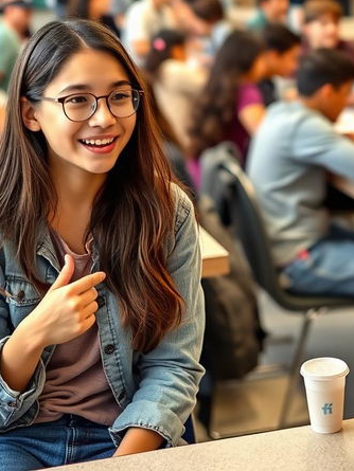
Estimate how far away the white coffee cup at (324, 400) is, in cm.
135.5
